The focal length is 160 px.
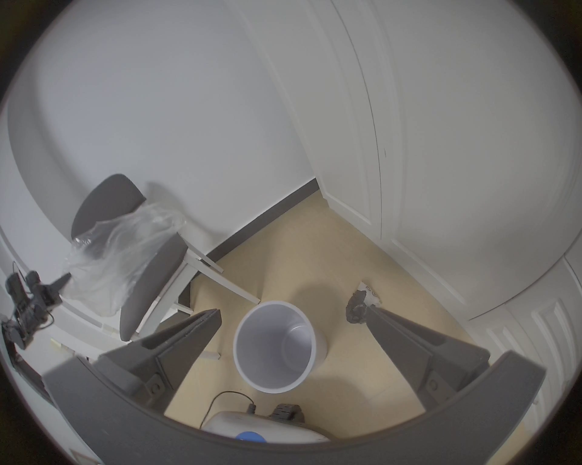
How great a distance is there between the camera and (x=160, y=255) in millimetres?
438

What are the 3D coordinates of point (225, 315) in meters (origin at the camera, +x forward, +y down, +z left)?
(0.703, 0.421, 0.331)

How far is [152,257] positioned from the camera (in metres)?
0.46

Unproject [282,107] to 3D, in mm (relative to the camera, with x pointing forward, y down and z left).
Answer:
(653, -628, 45)

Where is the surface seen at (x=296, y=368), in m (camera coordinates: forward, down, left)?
(0.440, 0.473, -0.019)

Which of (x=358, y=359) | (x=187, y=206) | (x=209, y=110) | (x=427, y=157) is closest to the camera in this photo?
(x=427, y=157)

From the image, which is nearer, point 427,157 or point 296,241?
point 427,157

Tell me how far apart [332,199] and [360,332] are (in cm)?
56.8

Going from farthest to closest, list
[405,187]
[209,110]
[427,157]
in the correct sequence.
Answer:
[209,110] → [405,187] → [427,157]

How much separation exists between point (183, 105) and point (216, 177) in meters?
0.38

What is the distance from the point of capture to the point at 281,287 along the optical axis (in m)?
0.69

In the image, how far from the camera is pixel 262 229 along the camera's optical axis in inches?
40.34

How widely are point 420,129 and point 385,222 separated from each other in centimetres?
31.7

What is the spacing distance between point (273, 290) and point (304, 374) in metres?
0.46

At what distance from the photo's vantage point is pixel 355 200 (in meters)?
0.54

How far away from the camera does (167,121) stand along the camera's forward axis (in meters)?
0.48

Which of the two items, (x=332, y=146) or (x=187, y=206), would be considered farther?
(x=187, y=206)

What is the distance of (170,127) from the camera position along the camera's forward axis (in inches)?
19.69

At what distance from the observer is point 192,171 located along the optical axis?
65.9 cm

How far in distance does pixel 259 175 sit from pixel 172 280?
0.66 metres

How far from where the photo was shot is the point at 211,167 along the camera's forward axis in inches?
27.19

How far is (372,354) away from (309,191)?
3.031ft
